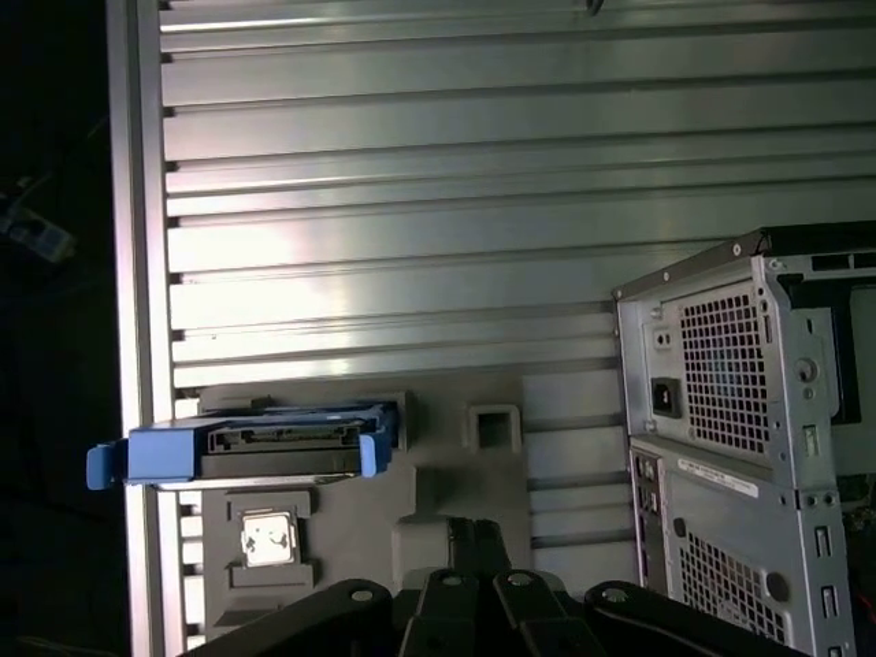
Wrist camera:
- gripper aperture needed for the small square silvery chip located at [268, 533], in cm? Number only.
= 3.4
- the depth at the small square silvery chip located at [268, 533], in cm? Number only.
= 34.4
